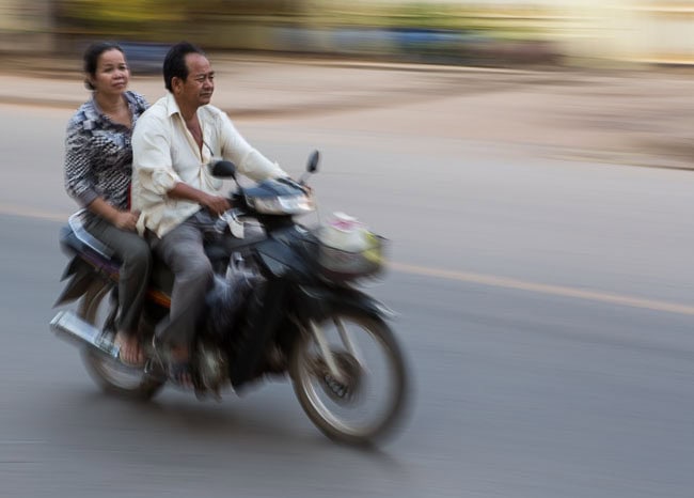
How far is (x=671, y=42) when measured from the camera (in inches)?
1421

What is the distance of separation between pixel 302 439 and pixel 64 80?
2522cm

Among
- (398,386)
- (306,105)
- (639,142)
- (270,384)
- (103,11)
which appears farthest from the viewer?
(103,11)

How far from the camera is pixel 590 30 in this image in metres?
36.5

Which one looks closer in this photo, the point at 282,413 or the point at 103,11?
the point at 282,413

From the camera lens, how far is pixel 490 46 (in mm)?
36737

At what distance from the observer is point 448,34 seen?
37.1 m

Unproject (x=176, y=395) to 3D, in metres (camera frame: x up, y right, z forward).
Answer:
(-0.67, -0.77, 10.83)

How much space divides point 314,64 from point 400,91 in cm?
556

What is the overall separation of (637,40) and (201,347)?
89.7 feet

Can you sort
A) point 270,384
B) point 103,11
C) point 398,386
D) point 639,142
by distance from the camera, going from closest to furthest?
point 398,386 < point 270,384 < point 639,142 < point 103,11

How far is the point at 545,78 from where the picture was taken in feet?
112

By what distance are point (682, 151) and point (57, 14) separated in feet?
56.5

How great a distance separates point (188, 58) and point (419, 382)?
2211 mm

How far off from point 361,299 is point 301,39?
101 ft

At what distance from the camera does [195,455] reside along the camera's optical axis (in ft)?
30.8

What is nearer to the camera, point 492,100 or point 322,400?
point 322,400

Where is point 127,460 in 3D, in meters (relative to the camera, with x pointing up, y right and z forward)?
(-0.82, -0.85, 9.29)

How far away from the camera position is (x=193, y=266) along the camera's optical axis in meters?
9.51

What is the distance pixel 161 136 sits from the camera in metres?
9.65

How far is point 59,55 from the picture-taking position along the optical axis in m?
38.9

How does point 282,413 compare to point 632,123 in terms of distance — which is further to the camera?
point 632,123

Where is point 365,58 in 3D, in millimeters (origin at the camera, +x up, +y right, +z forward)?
(3049, 299, 38208)
